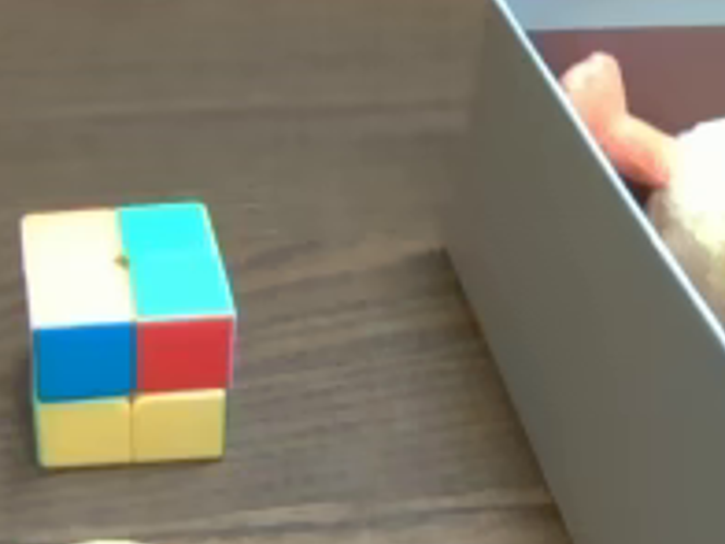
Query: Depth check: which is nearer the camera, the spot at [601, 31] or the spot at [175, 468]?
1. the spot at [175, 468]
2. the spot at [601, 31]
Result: 1. the spot at [175, 468]
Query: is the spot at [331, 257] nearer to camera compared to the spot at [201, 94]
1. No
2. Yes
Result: 2. Yes
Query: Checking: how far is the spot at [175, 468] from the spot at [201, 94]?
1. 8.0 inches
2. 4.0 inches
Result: 1. 8.0 inches
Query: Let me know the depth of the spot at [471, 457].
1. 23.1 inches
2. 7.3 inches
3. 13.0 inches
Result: 3. 13.0 inches
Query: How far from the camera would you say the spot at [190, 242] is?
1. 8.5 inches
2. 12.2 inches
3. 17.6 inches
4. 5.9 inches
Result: 2. 12.2 inches
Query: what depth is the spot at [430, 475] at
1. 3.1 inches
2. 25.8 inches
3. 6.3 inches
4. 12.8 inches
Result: 4. 12.8 inches
